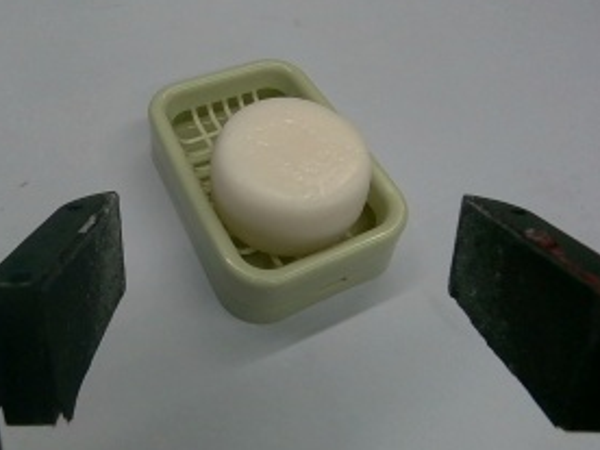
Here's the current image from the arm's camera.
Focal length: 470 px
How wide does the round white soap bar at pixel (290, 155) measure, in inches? 2.4
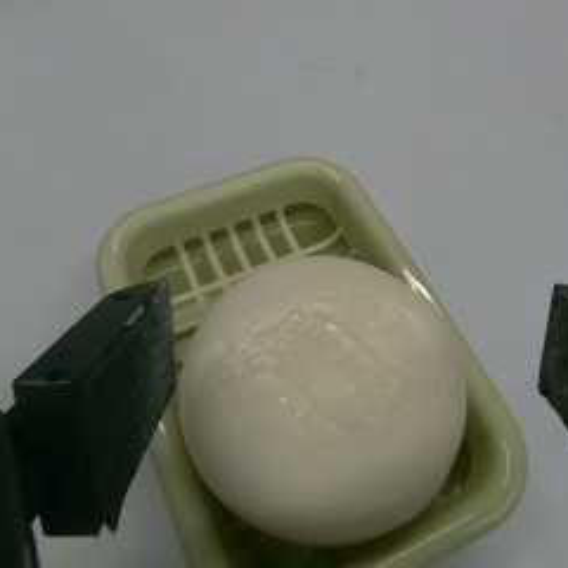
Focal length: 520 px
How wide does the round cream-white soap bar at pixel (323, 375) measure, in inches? 2.4
